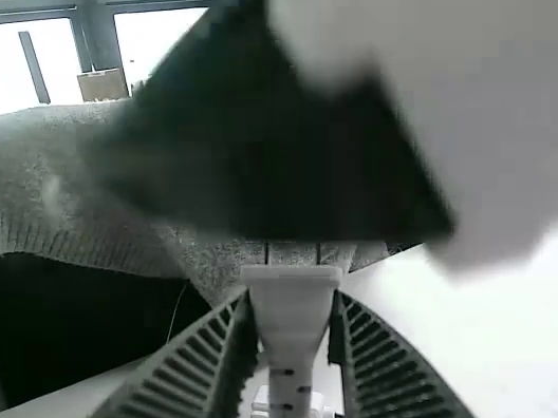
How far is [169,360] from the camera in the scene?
0.096 m

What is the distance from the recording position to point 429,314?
1.315 ft

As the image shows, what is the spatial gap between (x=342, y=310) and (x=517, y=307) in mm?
345

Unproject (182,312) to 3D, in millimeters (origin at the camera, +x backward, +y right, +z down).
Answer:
(-452, -91, 98)

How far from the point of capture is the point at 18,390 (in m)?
0.416

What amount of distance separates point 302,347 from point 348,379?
0.025 m

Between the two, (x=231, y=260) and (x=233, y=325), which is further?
(x=231, y=260)

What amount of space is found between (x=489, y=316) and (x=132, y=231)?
0.302 m

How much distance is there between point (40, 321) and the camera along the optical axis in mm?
428

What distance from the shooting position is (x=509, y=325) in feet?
1.233

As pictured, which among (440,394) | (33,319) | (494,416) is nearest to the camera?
(440,394)

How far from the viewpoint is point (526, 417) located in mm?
289

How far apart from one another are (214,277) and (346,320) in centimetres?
27.6

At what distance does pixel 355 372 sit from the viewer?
3.65 inches

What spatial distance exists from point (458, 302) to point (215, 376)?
364mm

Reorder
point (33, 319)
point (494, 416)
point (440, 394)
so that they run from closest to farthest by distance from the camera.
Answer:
1. point (440, 394)
2. point (494, 416)
3. point (33, 319)

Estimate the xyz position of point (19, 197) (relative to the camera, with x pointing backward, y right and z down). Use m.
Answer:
(-0.350, -0.187, -0.008)

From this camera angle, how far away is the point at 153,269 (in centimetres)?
41.8

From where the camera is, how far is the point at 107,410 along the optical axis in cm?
8.4

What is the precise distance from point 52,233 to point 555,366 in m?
0.373

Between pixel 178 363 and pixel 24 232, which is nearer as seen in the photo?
pixel 178 363

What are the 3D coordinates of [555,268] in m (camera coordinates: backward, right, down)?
(-0.448, 0.260, 0.056)

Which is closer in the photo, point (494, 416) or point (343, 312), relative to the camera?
point (343, 312)
